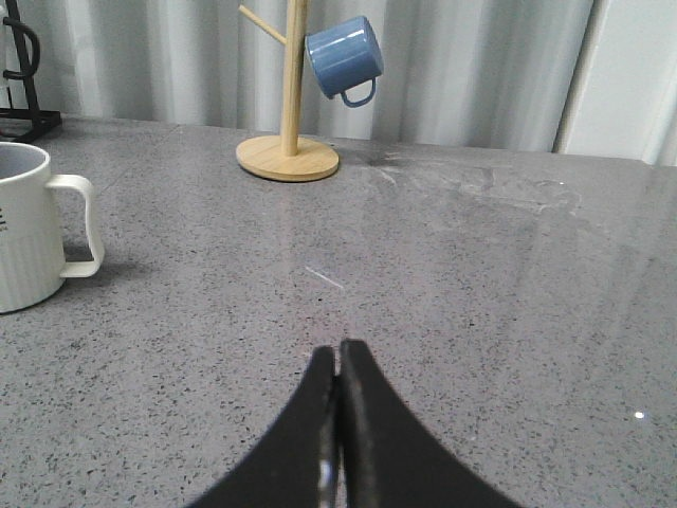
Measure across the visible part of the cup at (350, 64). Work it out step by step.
Physical size ≈ 7.4 cm
Edge pixels: (316, 77), (380, 53)
Size in pixels = √((380 − 316)² + (77 − 53)²) = 68 px
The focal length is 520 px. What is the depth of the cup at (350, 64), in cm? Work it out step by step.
Depth = focal length × physical size ÷ size in pixels = 520 × 7.4 ÷ 68 = 56.6 cm
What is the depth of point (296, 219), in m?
0.502
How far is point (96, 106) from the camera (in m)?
0.747
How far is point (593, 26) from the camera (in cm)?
68.4
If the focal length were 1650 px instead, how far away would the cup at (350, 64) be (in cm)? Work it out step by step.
Depth = focal length × physical size ÷ size in pixels = 1650 × 7.4 ÷ 68 = 179.6 cm
